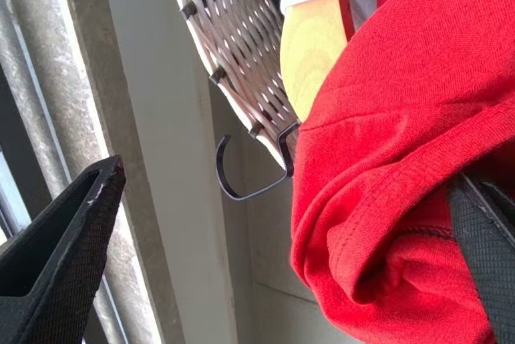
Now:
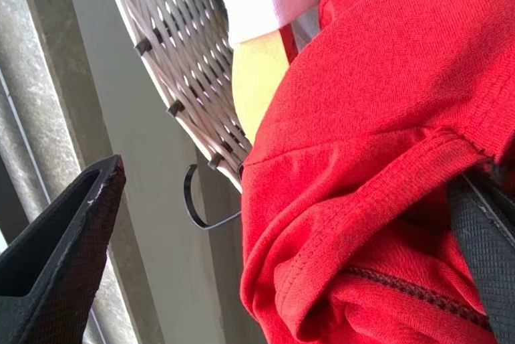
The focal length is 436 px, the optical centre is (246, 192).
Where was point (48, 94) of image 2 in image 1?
[75, 64]
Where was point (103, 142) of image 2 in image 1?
[128, 115]
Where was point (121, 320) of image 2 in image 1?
[138, 295]
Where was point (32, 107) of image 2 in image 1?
[58, 77]
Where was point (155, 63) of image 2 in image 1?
[200, 28]
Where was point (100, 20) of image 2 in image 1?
out of view
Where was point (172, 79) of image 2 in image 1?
[214, 45]
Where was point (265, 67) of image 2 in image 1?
[318, 31]
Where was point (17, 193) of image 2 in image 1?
[39, 166]
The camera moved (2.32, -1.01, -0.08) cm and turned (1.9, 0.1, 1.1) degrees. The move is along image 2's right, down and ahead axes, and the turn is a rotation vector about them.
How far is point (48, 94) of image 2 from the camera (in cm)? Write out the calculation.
Same point in image 1: (75, 64)
Lens distortion: small
With the camera's turn undone = (75, 64) rotated by (-1.9, -0.1, -1.1) degrees = (73, 83)
Disparity in x = 73 − 48 = 25 px
Pixels from centre = 73 − 246 = -173 px
Depth = (focal length × move right − pixels from centre × move ahead) / disparity = (436 × 2.32 − (-173) × (-0.08)) / 25 = (1011.52 − 13.84) / 25 = 997.68 / 25 = 39.9 cm
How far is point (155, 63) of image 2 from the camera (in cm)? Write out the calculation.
Same point in image 1: (200, 28)
Lens distortion: small
With the camera's turn undone = (200, 28) rotated by (-1.9, -0.1, -1.1) degrees = (197, 45)
Disparity in x = 197 − 155 = 42 px
Pixels from centre = 197 − 246 = -49 px
Depth = (focal length × move right − pixels from centre × move ahead) / disparity = (436 × 2.32 − (-49) × (-0.08)) / 42 = (1011.52 − 3.92) / 42 = 1007.6 / 42 = 24.0 cm
